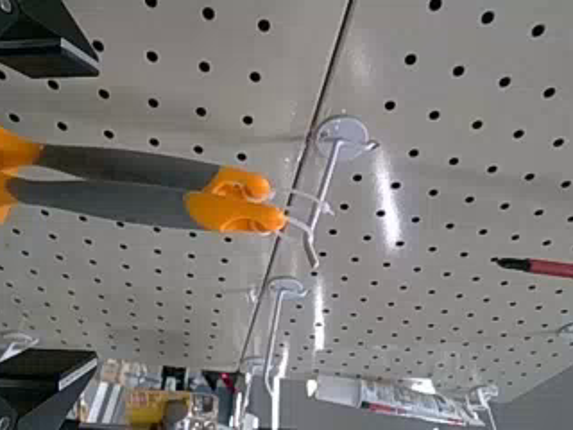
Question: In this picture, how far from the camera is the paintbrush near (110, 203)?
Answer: From the look of it, the paintbrush near (110, 203) is 162 millimeters from the camera.

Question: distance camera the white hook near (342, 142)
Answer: The white hook near (342, 142) sits 247 millimeters from the camera.

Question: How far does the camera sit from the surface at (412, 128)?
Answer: The camera is separated from the surface at (412, 128) by 245 millimeters.

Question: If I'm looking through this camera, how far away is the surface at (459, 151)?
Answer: From the lens, the surface at (459, 151) is about 257 millimeters away.

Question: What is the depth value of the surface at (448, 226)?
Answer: Measured from the camera, the surface at (448, 226) is 308 millimeters away.

